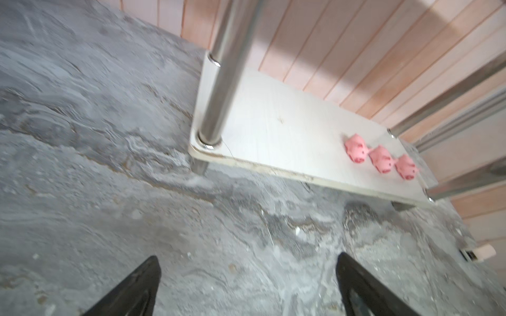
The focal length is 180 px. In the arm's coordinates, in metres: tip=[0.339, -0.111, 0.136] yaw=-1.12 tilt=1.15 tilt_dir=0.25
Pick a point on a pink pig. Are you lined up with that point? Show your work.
Pink pig: pixel (406, 168)
Where the gripper would land if it went straight down: (201, 281)
Error right in the image ≈ 0.349 m
Error up in the image ≈ 0.175 m
Image right, in the arm's axes = (cos(yaw), sin(yaw)) = (cos(-1.12), sin(-1.12)) = (0.436, -0.900)
Image up, in the arm's axes = (-sin(yaw), cos(yaw)) = (0.900, 0.436)
Move = error right × image right + error up × image up = 0.349 × (0.436, -0.900) + 0.175 × (0.900, 0.436) = (0.310, -0.238) m
Goal = tip + move = (0.339, -0.111) + (0.310, -0.238) = (0.649, -0.349) m
Distance to move = √(0.310² + (-0.238)²) = 0.391 m
Lined up (within 0.02 m)? 0.391 ≥ 0.02, so no
